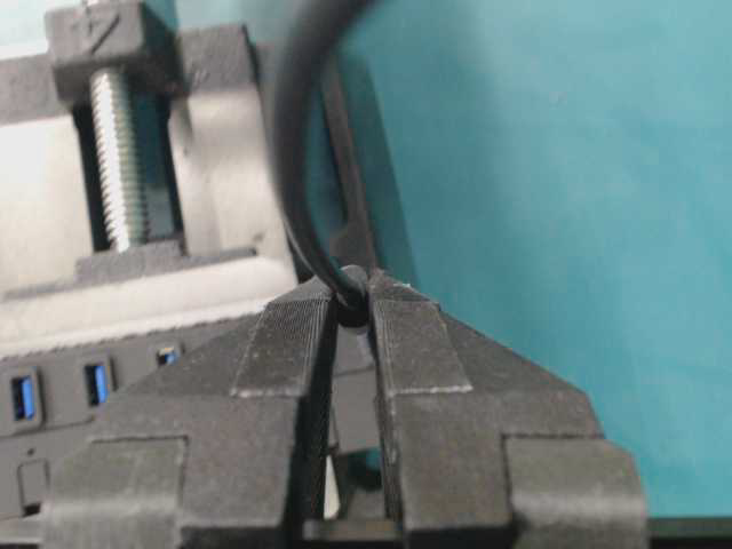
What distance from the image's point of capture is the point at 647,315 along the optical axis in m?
0.286

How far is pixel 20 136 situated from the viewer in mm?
259

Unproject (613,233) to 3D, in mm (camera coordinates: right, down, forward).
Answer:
(104, -16, 292)

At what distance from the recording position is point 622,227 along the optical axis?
293mm

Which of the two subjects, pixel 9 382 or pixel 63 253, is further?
pixel 63 253

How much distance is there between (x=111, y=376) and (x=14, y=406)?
0.097ft

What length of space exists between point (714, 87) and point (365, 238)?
16.8 centimetres

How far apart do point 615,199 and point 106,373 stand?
0.208 meters

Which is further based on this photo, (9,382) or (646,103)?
(646,103)

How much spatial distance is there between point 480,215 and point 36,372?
0.569 ft

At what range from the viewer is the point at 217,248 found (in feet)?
0.834

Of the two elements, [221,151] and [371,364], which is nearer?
[371,364]

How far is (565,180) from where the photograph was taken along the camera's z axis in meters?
0.296

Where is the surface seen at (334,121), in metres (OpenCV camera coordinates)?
(-0.010, -0.061, 0.286)

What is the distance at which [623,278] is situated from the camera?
0.948ft

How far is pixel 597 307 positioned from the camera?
28.6cm

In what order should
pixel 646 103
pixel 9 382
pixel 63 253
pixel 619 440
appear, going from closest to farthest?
pixel 9 382 < pixel 63 253 < pixel 619 440 < pixel 646 103

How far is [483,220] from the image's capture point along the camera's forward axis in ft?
0.952

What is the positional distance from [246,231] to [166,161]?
2.23 inches

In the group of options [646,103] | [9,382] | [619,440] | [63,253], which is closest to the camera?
[9,382]

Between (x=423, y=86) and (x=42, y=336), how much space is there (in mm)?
178

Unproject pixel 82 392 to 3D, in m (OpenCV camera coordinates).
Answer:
(-0.082, 0.036, 0.214)

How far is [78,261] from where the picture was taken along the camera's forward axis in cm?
23.2
